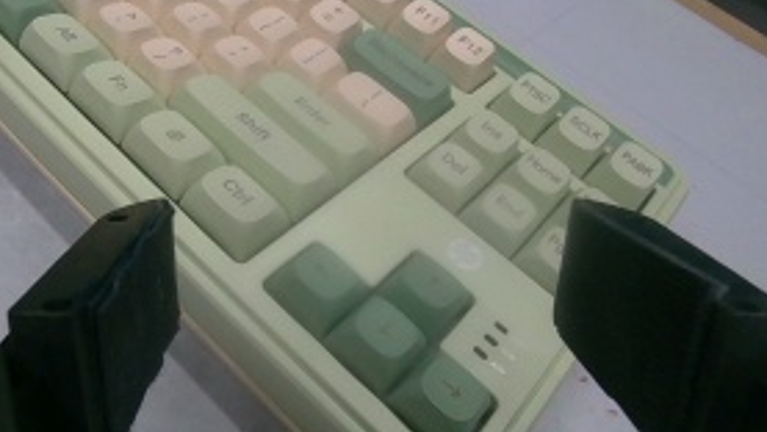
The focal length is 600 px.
- The Ctrl key at (228,203): how wide?
- 0.9 in
- Judging from the image, how far is the Ctrl key at (228,203) from the keyboard at (220,70)?
A: 3.6 in
B: 6.5 in
C: 1.2 in
D: 2.0 in
- D
